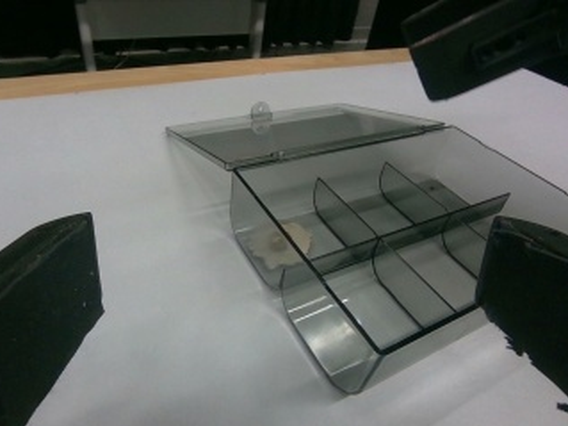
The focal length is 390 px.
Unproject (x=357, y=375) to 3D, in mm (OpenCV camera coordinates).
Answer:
(28, 63, 152)

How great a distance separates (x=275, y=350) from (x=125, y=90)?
0.974 feet

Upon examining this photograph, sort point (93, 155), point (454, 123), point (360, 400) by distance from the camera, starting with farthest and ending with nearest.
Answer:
point (454, 123) → point (93, 155) → point (360, 400)

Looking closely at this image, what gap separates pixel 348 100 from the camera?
41.7 cm

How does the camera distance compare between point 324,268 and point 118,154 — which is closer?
point 324,268

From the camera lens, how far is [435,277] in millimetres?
233

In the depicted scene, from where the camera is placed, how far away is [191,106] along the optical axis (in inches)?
13.89

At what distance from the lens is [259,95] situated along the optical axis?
1.290 ft

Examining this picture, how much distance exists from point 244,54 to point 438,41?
89.13 inches

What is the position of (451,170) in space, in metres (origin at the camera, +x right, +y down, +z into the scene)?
(0.126, -0.032, 0.304)

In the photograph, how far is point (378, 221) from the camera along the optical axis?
0.265 m

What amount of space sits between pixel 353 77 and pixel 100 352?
414 millimetres

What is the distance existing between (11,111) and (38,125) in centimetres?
3.6

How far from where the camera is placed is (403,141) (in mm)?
274

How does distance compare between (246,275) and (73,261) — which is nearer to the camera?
(73,261)

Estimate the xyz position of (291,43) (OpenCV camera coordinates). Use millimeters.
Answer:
(41, -1098, 2520)

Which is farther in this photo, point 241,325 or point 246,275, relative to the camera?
point 246,275

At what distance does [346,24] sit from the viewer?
2664 millimetres

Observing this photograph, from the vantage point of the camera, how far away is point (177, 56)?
6.769ft

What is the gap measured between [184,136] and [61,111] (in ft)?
0.394

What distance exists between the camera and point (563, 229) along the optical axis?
0.817ft

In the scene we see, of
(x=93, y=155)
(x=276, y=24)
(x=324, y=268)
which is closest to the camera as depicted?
(x=324, y=268)

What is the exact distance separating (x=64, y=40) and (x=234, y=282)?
7.117ft
